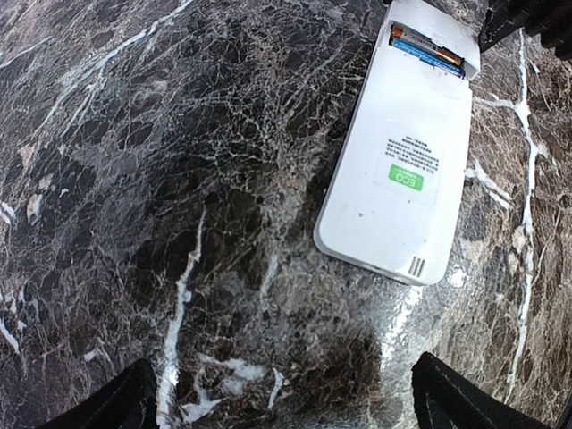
Relative to the camera, the spot at (374, 248) sits at a depth of 4 inches.
The real-world distance between the spot at (508, 163) and the spot at (175, 234) is approximately 7 inches.
From the viewpoint of this photo, the spot at (201, 140) is 5 inches away.
The spot at (33, 251) lies at roughly 5 inches from the camera.
The range from the camera to the spot at (175, 234) is 5 inches.
The distance separating the spot at (164, 176) and the spot at (374, 248) is roughly 4 inches.
